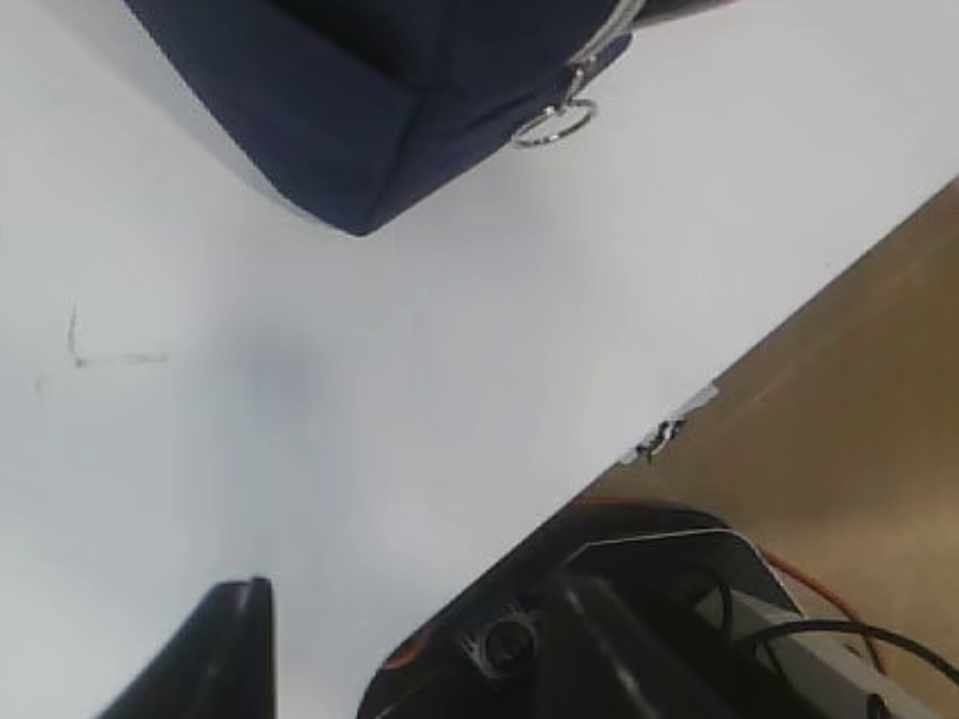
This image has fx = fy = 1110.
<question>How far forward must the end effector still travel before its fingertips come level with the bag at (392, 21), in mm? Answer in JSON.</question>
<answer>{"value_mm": 172}</answer>
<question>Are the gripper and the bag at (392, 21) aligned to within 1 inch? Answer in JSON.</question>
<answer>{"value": false}</answer>
